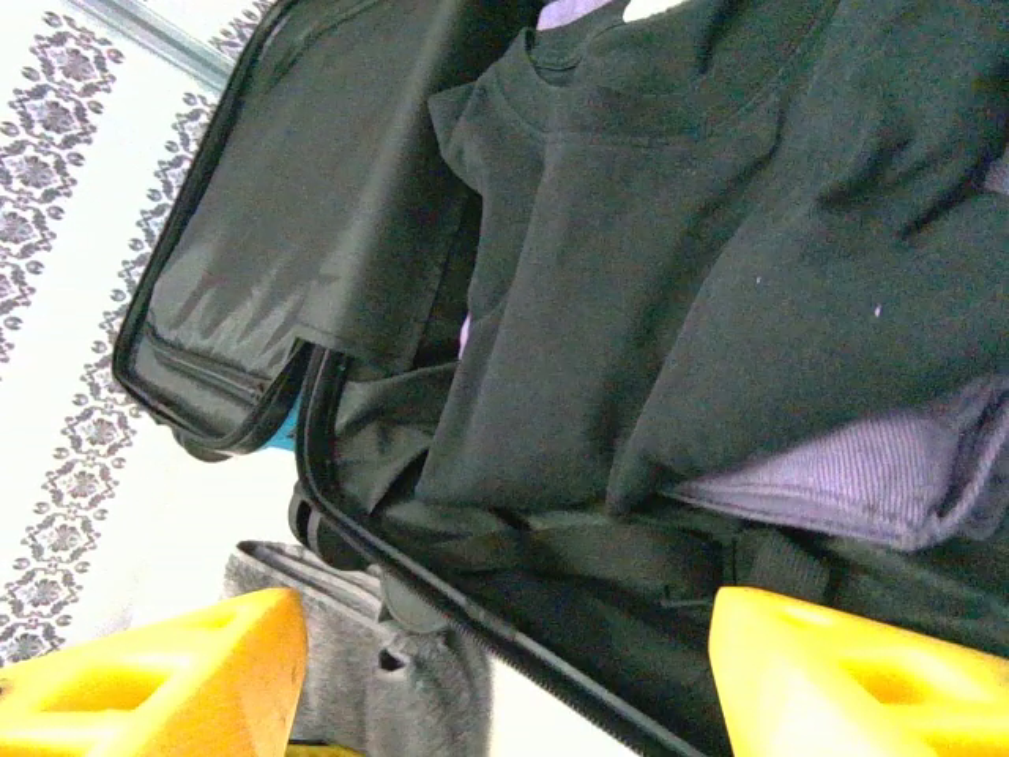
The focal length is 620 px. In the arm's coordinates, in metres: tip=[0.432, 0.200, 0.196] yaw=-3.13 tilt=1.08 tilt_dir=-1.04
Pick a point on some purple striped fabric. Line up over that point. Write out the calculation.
Purple striped fabric: at (850, 473)
Going straight down, the gripper lands at: (773, 635)
Error right in the image ~ 0.030 m
Error up in the image ~ 0.037 m
Image right, in the arm's axes = (cos(yaw), sin(yaw)) = (cos(-3.13), sin(-3.13)) = (-1.000, -0.012)
Image up, in the arm's axes = (-sin(yaw), cos(yaw)) = (0.012, -1.000)
Move = error right * image right + error up * image up = 0.030 * (-1.000, -0.012) + 0.037 * (0.012, -1.000) = (-0.030, -0.037) m
Goal = tip + move = (0.432, 0.200) + (-0.030, -0.037) = (0.402, 0.163) m
Length of the move = sqrt((-0.030)**2 + (-0.037)**2) = 0.048 m
Lined up before moving (within 0.02 m)? 0.048 >= 0.02, so no
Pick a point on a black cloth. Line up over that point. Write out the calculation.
Black cloth: at (708, 235)
Going straight down, the gripper lands at: (773, 635)
Error right in the image ~ 0.002 m
Error up in the image ~ 0.128 m
Image right, in the arm's axes = (cos(yaw), sin(yaw)) = (cos(-3.13), sin(-3.13)) = (-1.000, -0.012)
Image up, in the arm's axes = (-sin(yaw), cos(yaw)) = (0.012, -1.000)
Move = error right * image right + error up * image up = 0.002 * (-1.000, -0.012) + 0.128 * (0.012, -1.000) = (0.000, -0.128) m
Goal = tip + move = (0.432, 0.200) + (0.000, -0.128) = (0.432, 0.072) m
Length of the move = sqrt(0.000**2 + (-0.128)**2) = 0.128 m
Lined up before moving (within 0.02 m)? 0.128 >= 0.02, so no
